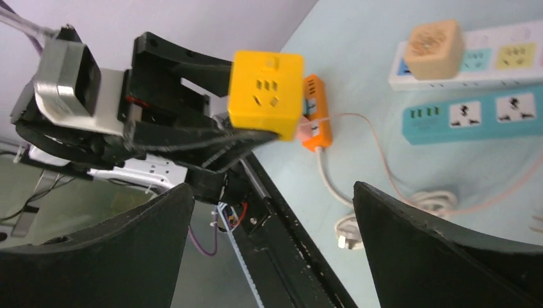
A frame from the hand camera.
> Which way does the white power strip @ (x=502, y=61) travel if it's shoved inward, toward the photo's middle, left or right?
left
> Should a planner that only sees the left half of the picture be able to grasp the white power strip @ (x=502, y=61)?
no
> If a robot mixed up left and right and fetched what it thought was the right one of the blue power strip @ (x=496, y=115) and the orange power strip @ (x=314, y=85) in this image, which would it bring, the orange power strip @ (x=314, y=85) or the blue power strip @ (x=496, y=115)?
the orange power strip
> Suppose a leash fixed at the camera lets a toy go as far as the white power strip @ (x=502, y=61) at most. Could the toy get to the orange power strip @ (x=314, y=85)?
no
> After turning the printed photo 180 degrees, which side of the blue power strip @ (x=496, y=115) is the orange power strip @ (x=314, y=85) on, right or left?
right
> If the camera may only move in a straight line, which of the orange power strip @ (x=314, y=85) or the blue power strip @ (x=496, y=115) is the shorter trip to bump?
the blue power strip
